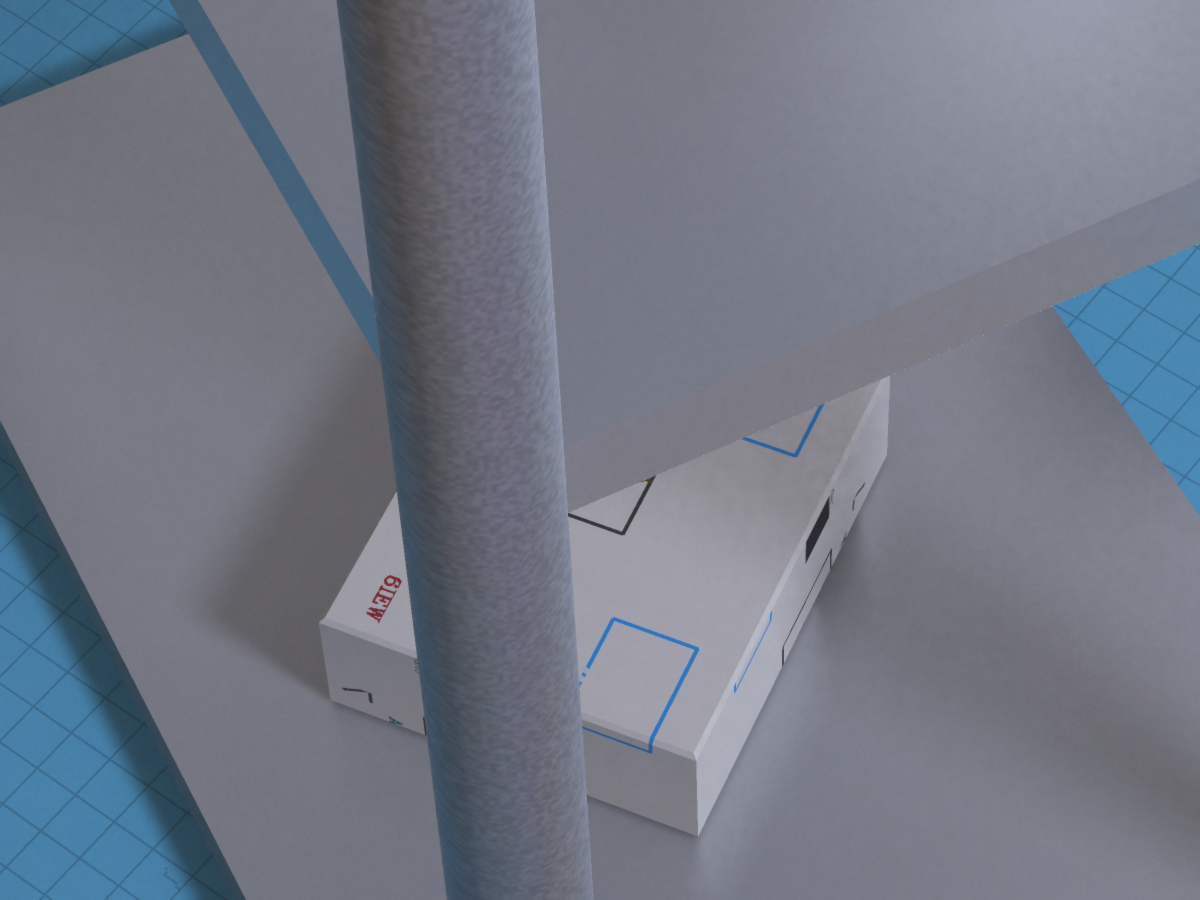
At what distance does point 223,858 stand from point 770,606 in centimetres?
9.9

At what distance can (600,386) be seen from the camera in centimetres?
41.8

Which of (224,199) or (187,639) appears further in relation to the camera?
(224,199)

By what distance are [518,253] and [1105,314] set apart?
1.380 ft

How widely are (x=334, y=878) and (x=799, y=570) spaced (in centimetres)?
9.1

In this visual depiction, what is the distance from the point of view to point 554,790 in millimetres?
447

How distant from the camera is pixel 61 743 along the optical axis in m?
0.74

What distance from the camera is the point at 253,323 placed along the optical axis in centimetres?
77.4

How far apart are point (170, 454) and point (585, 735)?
10.4cm

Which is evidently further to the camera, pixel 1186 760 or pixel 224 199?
pixel 224 199

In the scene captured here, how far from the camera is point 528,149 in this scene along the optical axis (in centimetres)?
36.5

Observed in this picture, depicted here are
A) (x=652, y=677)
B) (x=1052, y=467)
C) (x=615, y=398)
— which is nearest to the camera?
(x=615, y=398)

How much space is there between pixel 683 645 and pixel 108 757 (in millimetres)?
105

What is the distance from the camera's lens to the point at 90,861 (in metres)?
0.72

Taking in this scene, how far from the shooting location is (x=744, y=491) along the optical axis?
719 millimetres

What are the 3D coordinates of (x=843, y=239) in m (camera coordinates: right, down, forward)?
(0.024, -0.021, 0.428)

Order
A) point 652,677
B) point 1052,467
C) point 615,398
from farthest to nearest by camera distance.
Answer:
point 1052,467 > point 652,677 > point 615,398

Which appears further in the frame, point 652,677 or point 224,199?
point 224,199

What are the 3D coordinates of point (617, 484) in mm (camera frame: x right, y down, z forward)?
(2, 3, 424)

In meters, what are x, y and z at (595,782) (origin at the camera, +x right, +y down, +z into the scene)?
(-0.001, 0.054, 0.710)

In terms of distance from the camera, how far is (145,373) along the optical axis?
0.77m

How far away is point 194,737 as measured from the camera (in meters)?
0.72
